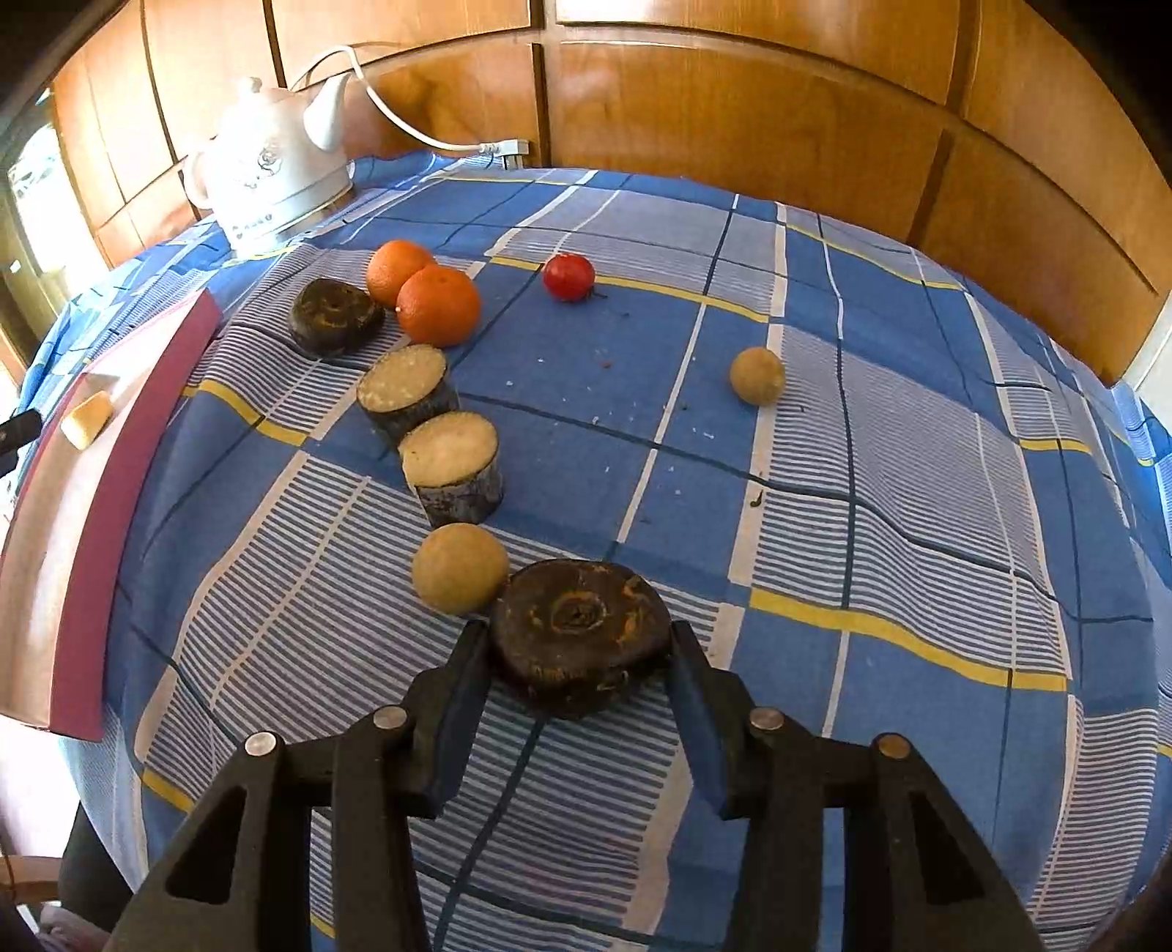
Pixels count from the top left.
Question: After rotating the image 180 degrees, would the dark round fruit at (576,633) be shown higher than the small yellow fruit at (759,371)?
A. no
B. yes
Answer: B

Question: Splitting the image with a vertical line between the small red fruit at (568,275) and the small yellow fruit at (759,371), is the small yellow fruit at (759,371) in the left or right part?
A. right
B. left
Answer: A

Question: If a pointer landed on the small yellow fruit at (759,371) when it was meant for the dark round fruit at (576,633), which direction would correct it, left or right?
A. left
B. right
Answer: A

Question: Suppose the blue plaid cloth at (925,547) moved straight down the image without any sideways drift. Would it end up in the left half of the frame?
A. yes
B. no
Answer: B

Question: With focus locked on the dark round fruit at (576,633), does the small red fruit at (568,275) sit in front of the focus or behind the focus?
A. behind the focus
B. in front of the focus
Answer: A

